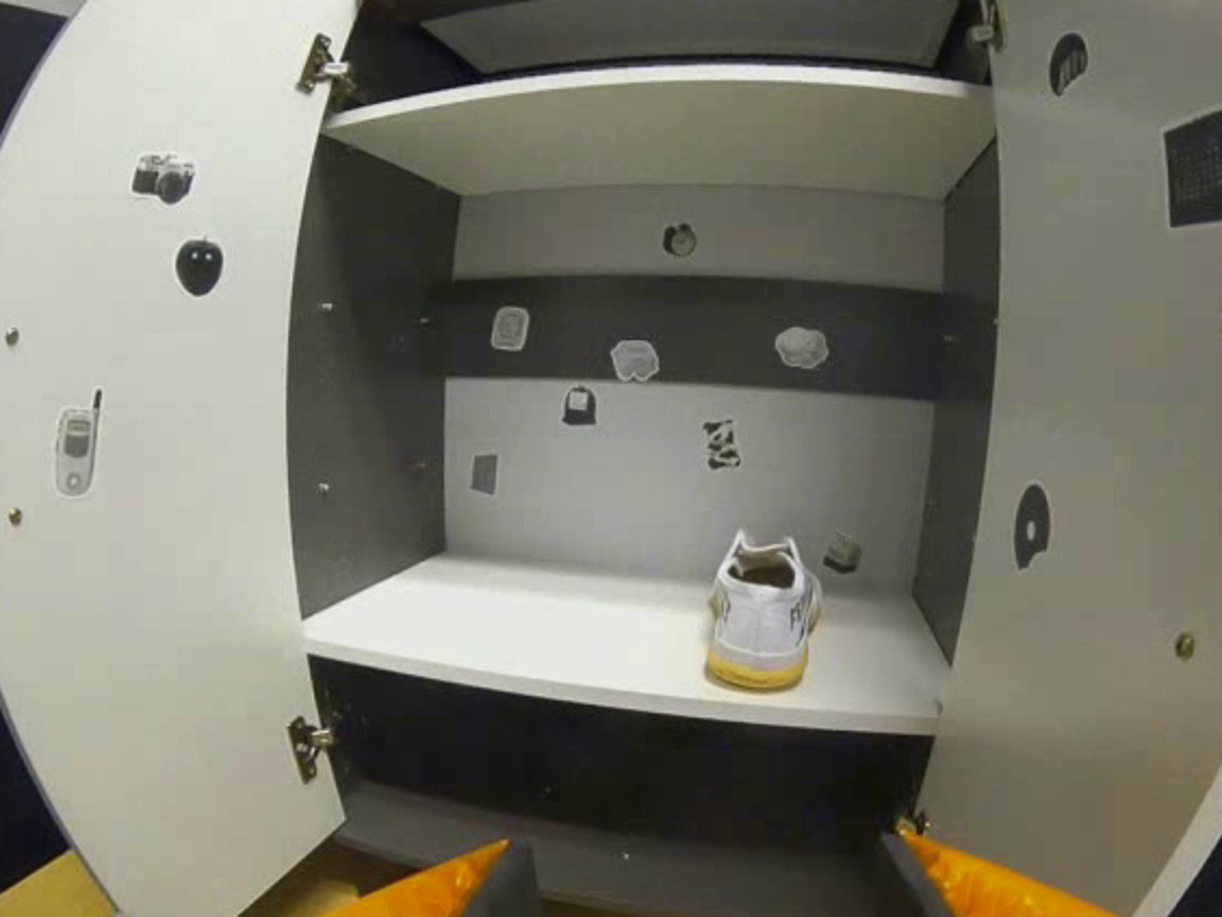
<question>What would you say the width of the white canvas sneaker is?</question>
<answer>My estimate is 0.074 meters.</answer>
<question>Quick one: depth of the white canvas sneaker?</question>
<answer>0.456 meters or so.</answer>
